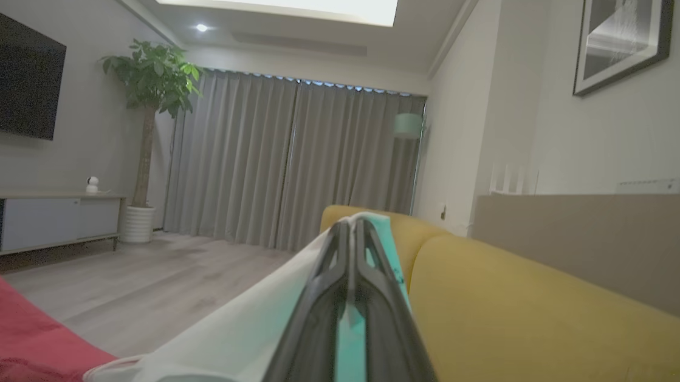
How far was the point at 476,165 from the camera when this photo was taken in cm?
161.2

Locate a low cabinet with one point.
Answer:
(39, 219)

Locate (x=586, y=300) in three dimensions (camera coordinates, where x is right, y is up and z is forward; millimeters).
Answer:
(395, -176, 449)

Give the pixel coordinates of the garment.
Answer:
(233, 340)

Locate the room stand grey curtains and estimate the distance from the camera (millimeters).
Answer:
(295, 164), 3625 millimeters

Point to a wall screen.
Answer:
(2, 73)

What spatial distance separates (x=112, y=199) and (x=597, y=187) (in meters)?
3.192

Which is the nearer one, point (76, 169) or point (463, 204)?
point (463, 204)

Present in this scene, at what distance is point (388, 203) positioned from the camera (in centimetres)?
354.7

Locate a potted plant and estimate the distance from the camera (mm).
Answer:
[148, 79], 2841 mm

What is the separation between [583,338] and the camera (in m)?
0.377

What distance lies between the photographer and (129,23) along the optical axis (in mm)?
2890

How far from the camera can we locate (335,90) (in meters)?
3.614

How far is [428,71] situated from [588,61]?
2408 millimetres

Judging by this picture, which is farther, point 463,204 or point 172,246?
point 172,246

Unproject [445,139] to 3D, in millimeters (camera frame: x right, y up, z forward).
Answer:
(850, 410, 2401)

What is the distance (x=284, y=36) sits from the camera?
128.49 inches

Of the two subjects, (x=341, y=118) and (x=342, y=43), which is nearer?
(x=342, y=43)

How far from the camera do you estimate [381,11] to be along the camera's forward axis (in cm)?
259.3

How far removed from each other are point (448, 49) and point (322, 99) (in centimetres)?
149.0

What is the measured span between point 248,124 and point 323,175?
109.4 cm

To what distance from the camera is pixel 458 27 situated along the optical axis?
2388 mm
